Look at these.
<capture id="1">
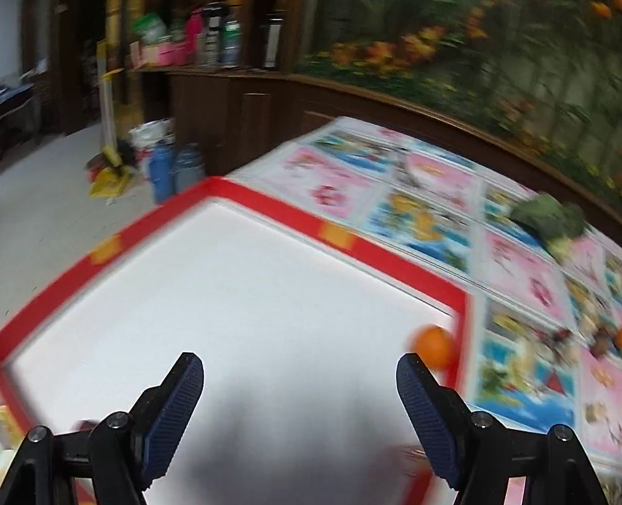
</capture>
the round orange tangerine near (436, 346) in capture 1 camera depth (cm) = 17.7
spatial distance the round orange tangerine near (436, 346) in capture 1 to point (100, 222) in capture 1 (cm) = 168.7
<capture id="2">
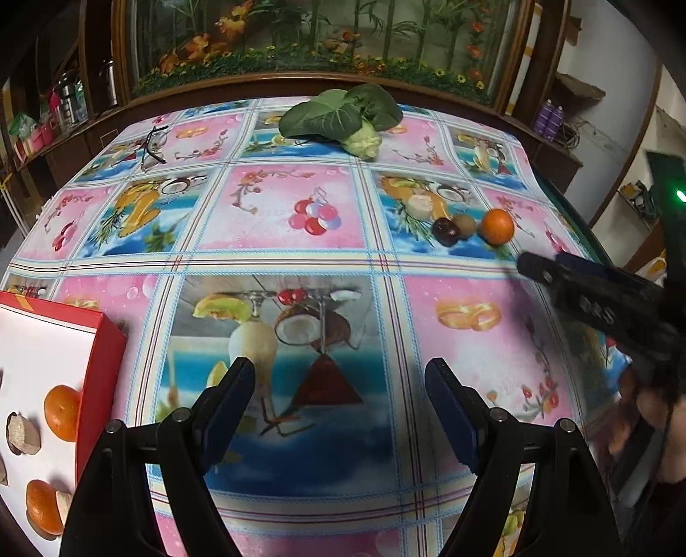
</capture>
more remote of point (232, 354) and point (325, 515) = point (232, 354)
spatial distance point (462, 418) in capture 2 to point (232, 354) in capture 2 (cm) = 10.7
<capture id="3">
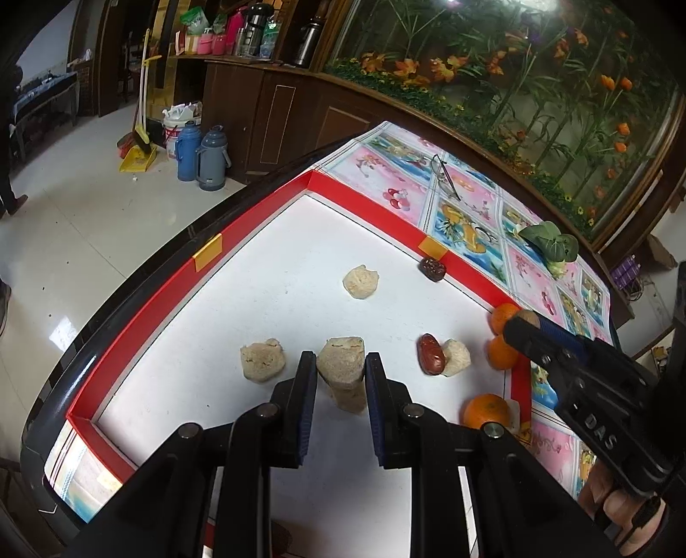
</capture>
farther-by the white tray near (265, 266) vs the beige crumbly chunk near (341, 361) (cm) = 5.8
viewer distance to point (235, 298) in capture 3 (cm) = 14.9
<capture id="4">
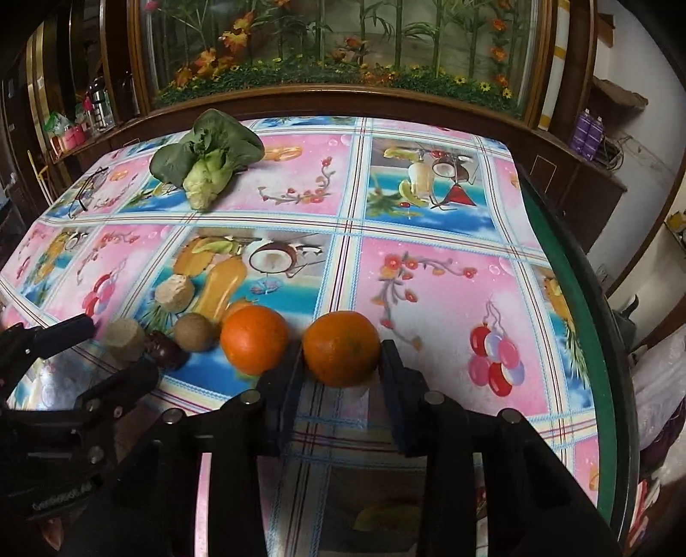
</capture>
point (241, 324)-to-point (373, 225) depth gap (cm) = 8.8
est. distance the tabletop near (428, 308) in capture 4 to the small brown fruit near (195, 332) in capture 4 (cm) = 12.5
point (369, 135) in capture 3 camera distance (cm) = 41.1
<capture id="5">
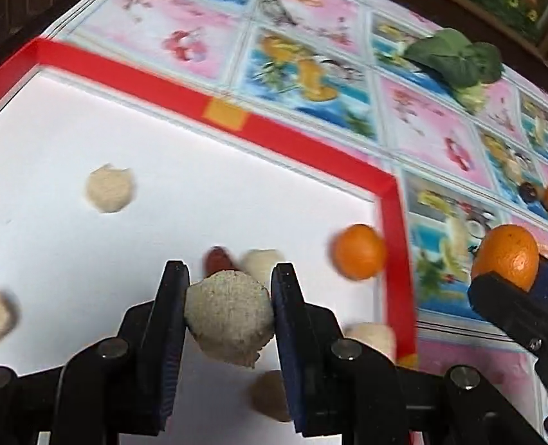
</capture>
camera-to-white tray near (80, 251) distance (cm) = 16.2
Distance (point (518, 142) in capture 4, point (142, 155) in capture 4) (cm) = 115.7
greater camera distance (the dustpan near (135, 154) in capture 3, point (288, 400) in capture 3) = dustpan near (135, 154) in capture 3
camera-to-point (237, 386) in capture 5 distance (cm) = 16.1
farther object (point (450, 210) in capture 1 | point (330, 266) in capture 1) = point (450, 210) in capture 1
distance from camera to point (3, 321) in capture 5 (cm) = 11.9
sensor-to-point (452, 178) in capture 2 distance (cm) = 26.3
